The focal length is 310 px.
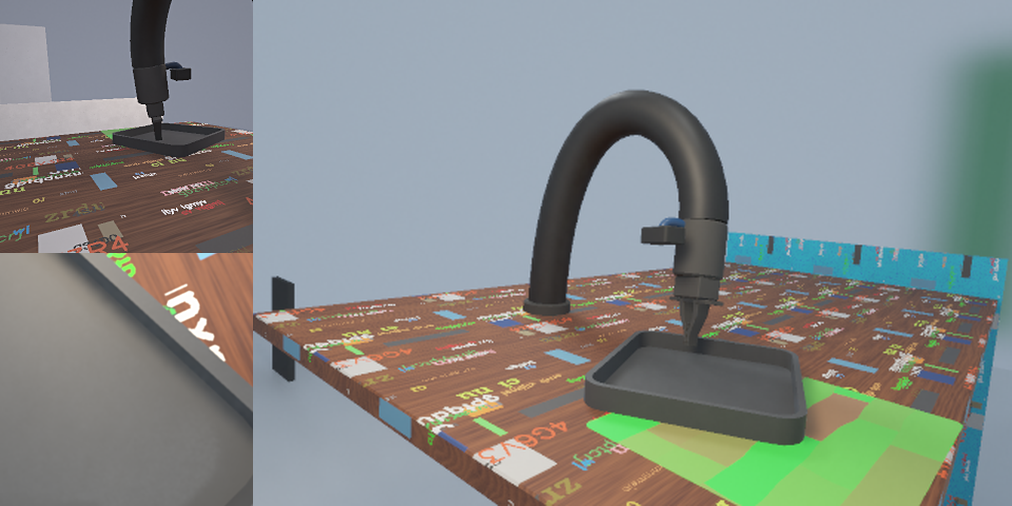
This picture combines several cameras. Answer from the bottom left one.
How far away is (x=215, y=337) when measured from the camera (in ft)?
0.530

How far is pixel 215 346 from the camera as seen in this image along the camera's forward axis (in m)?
0.161

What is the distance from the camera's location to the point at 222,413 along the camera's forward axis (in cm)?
15.2

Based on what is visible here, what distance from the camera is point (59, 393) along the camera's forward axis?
6.42 inches

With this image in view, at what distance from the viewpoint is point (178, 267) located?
0.555 feet

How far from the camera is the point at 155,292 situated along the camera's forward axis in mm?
169

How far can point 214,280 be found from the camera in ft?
0.545
